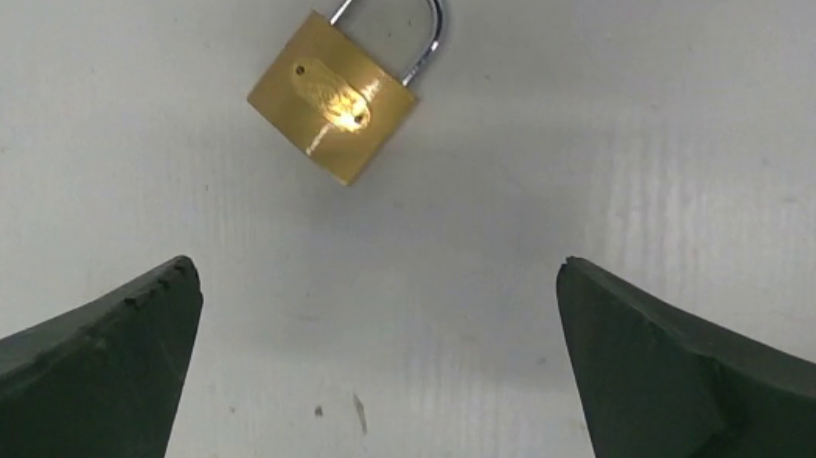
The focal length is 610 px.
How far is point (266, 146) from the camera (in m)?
0.226
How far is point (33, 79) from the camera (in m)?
0.242
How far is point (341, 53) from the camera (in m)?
0.201
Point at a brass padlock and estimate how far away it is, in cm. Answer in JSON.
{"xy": [333, 103], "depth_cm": 20.2}
